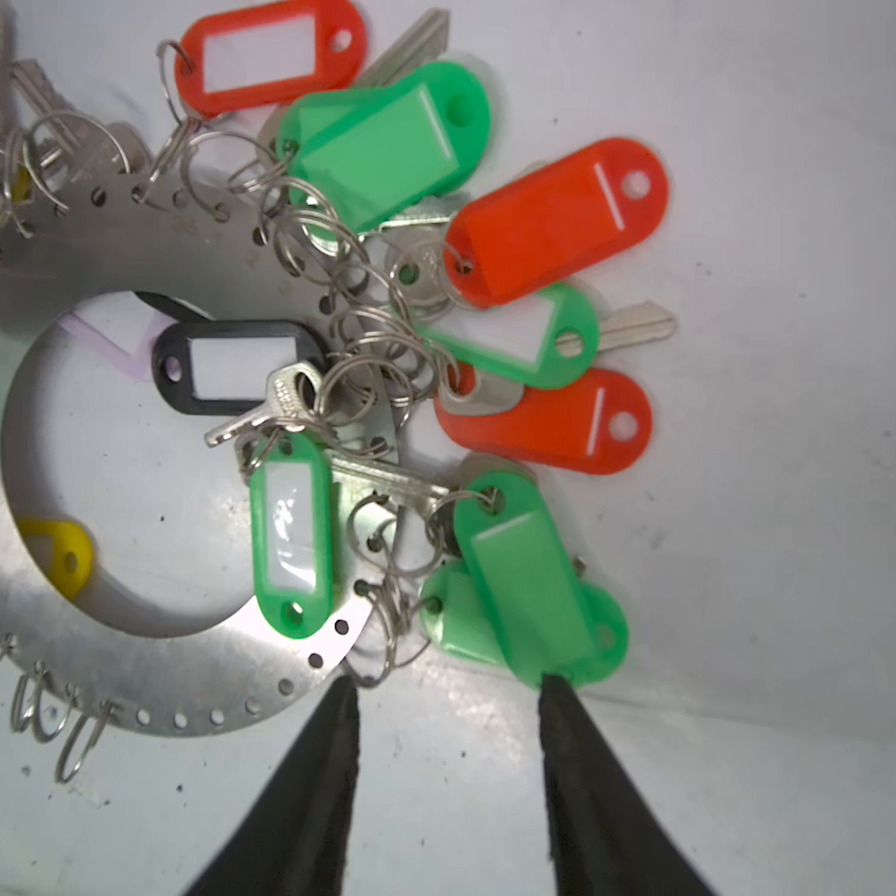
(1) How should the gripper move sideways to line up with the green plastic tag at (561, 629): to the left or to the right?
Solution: right
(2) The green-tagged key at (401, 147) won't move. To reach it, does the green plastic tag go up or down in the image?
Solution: up
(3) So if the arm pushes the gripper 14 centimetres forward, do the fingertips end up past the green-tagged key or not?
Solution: yes
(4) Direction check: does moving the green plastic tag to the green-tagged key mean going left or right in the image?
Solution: left
